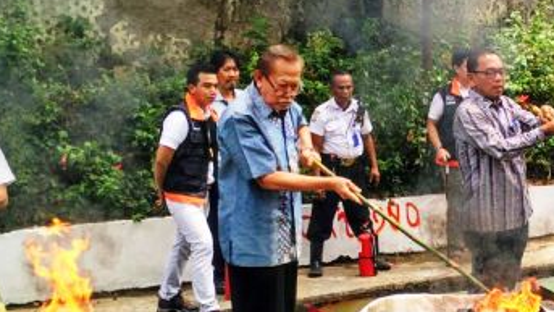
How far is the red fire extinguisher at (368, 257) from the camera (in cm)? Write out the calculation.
Edges: (365, 231), (368, 277)
Real size ≈ 38.9 cm
Apparent size = sqrt((368 - 365)^2 + (277 - 231)^2) = 46 px
Focal length ≈ 970 px
Depth = focal length * real size / apparent size = 970 * 38.9 / 46 = 820.3 cm
